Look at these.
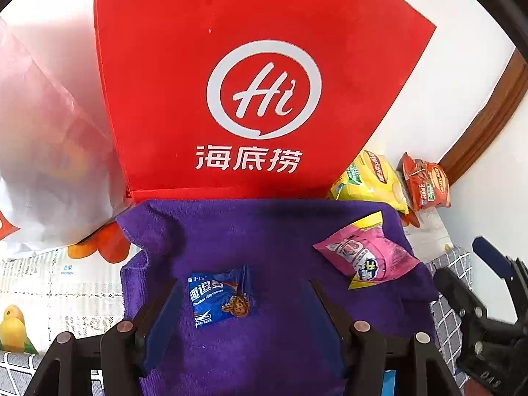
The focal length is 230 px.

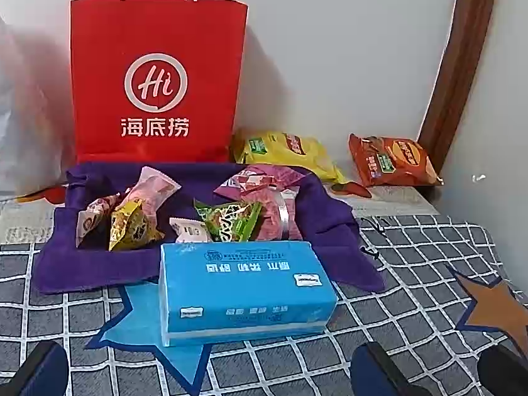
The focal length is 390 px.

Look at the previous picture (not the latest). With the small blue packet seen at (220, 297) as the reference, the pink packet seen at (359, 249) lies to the right in the picture.
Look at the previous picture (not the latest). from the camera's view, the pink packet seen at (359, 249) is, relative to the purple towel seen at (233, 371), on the right.
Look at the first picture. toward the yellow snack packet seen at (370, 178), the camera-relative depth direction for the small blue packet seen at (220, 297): farther
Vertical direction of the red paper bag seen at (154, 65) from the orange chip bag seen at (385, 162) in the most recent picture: up
